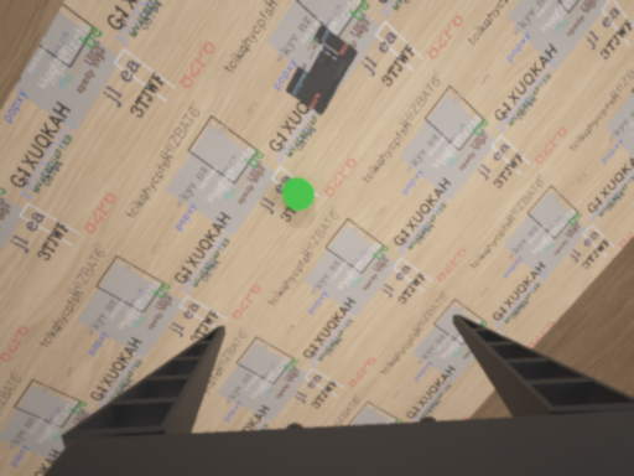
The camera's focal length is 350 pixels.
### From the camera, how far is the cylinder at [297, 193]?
43.4 centimeters.

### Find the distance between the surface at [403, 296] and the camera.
52.0 centimeters.

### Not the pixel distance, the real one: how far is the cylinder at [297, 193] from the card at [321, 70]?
15.2 centimeters.

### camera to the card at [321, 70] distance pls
42.3 centimeters.

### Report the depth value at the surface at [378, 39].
42.3 centimeters.

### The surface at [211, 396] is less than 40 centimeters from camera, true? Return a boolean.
False

